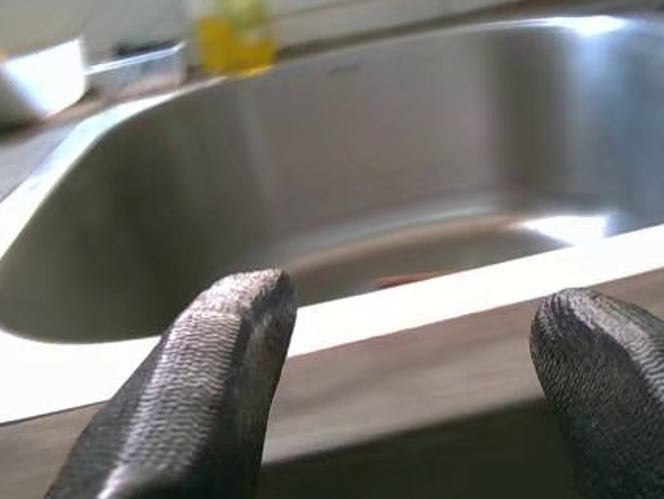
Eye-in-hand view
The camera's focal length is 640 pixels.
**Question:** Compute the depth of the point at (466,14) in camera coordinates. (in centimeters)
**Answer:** 62.4 cm

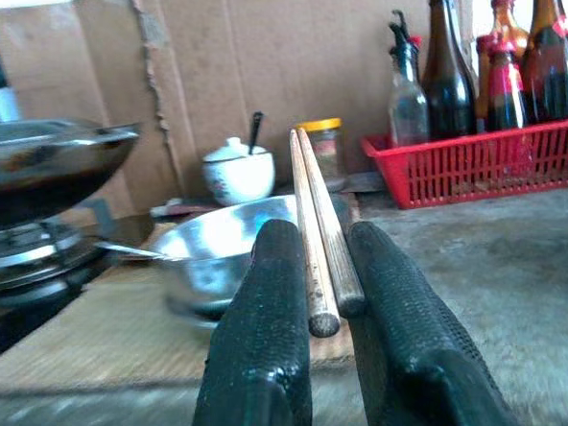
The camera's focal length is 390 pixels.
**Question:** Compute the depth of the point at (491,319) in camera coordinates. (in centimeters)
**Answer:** 24.2 cm

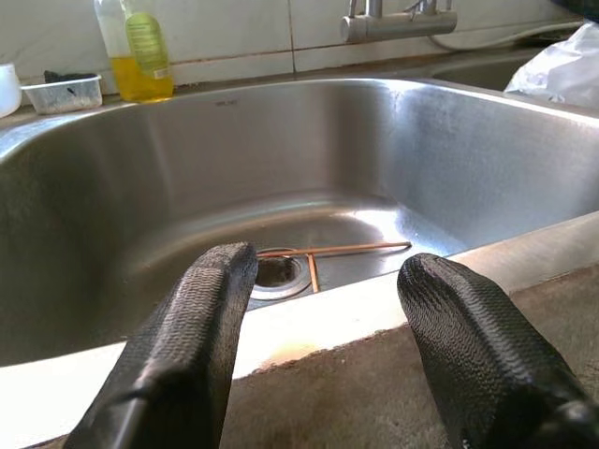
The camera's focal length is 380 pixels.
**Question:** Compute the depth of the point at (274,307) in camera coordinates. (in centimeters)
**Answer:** 11.0 cm

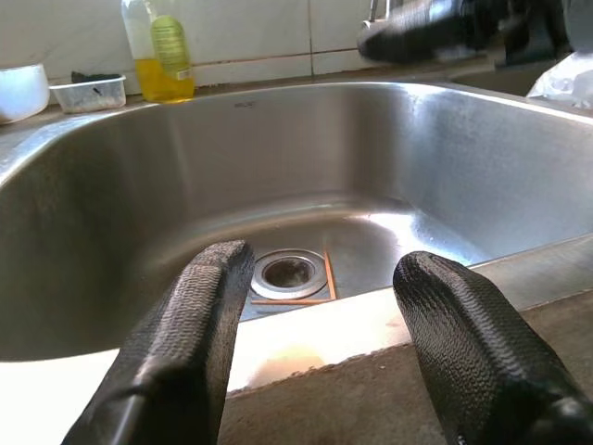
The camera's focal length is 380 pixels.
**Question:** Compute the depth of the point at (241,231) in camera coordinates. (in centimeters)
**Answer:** 55.8 cm

